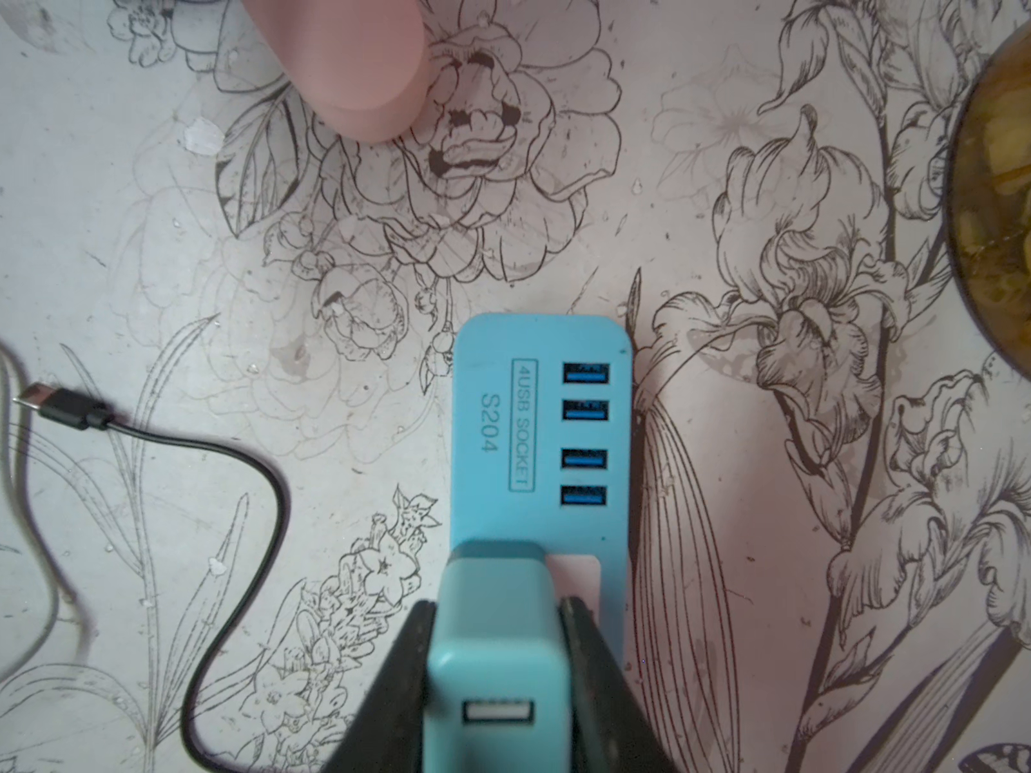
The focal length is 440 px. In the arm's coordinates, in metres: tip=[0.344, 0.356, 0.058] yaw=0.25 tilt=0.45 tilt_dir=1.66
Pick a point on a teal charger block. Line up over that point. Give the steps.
Teal charger block: at (495, 668)
Going straight down, the gripper lands at: (499, 626)
Error right in the picture ≈ -0.002 m
Error up in the picture ≈ 0.007 m (measured parallel to the ground, though from here the point appears below the landing spot)
Picture right, in the arm's axes = (cos(yaw), sin(yaw)) = (cos(0.25), sin(0.25)) = (0.969, 0.247)
Picture up, in the arm's axes = (-sin(yaw), cos(yaw)) = (-0.247, 0.969)
Move = error right × picture right + error up × picture up = -0.002 × (0.969, 0.247) + 0.007 × (-0.247, 0.969) = (-0.004, 0.006) m
New position = tip + move = (0.344, 0.356) + (-0.004, 0.006) = (0.340, 0.362) m
Length of the move = √((-0.004)² + 0.006²) = 0.007 m
Lined up before the move (within 0.02 m)? 0.007 < 0.02, so yes
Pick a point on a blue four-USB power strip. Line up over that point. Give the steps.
Blue four-USB power strip: at (490, 435)
Going straight down, the gripper lands at: (499, 626)
Error right in the picture ≈ -0.001 m
Error up in the picture ≈ 0.036 m
Picture right, in the arm's axes = (cos(yaw), sin(yaw)) = (cos(0.25), sin(0.25)) = (0.969, 0.247)
Picture up, in the arm's axes = (-sin(yaw), cos(yaw)) = (-0.247, 0.969)
Move = error right × picture right + error up × picture up = -0.001 × (0.969, 0.247) + 0.036 × (-0.247, 0.969) = (-0.010, 0.035) m
New position = tip + move = (0.344, 0.356) + (-0.010, 0.035) = (0.334, 0.391) m
Length of the move = √((-0.010)² + 0.035²) = 0.036 m
Lined up before the move (within 0.02 m)? 0.036 ≥ 0.02, so no
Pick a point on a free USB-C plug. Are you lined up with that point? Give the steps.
Free USB-C plug: at (55, 402)
Going straight down, the gripper lands at: (499, 626)
Error right in the picture ≈ -0.133 m
Error up in the picture ≈ 0.042 m
Picture right, in the arm's axes = (cos(yaw), sin(yaw)) = (cos(0.25), sin(0.25)) = (0.969, 0.247)
Picture up, in the arm's axes = (-sin(yaw), cos(yaw)) = (-0.247, 0.969)
Move = error right × picture right + error up × picture up = -0.133 × (0.969, 0.247) + 0.042 × (-0.247, 0.969) = (-0.139, 0.008) m
New position = tip + move = (0.344, 0.356) + (-0.139, 0.008) = (0.205, 0.364) m
Length of the move = √((-0.139)² + 0.008²) = 0.139 m
Lined up (within 0.02 m)? 0.139 ≥ 0.02, so no
